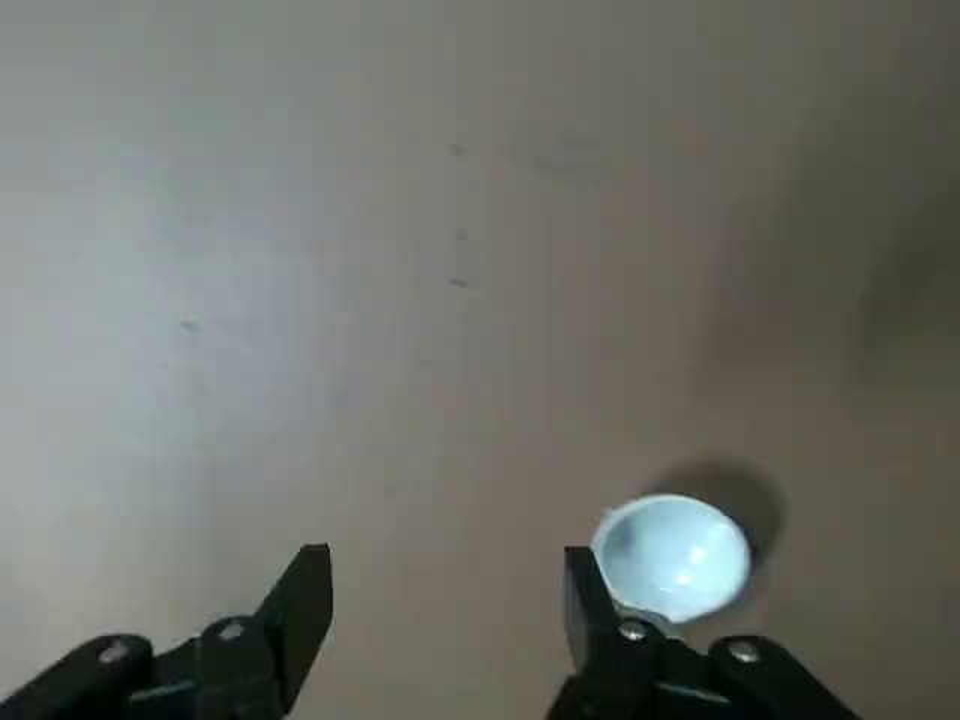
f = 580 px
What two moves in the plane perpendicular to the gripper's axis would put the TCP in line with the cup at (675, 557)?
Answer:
right: 9.9 cm, down: 5.0 cm
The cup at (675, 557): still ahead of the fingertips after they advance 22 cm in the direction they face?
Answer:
no
